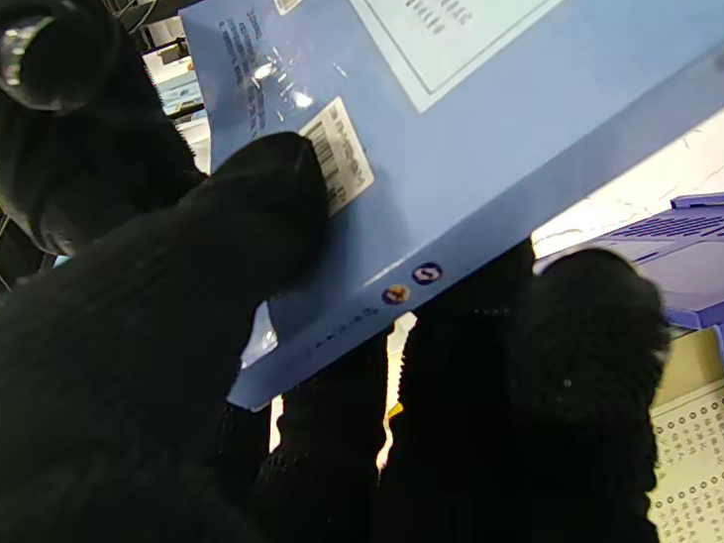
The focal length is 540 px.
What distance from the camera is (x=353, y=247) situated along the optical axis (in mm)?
103

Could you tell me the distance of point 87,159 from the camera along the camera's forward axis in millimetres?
160

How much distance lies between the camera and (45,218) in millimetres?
157

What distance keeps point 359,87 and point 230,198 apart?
0.053m

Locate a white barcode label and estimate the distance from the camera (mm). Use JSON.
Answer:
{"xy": [339, 156], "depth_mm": 117}

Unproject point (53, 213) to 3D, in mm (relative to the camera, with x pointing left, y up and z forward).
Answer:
(93, 17, 156)

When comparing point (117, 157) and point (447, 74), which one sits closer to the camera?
point (447, 74)

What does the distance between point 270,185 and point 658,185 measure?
0.345 meters

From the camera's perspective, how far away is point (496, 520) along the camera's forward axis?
0.310 feet

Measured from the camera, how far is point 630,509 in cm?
9.4

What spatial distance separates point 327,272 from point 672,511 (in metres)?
0.166

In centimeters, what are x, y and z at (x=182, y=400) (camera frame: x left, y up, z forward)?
(2.2, -1.6, 6.5)

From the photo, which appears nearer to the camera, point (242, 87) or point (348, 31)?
point (348, 31)

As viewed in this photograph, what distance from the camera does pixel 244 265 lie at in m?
0.080

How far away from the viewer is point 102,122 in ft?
0.540

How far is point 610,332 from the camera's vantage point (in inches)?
3.13

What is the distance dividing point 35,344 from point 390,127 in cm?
7.6

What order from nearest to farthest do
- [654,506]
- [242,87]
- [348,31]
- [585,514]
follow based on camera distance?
[585,514]
[348,31]
[242,87]
[654,506]
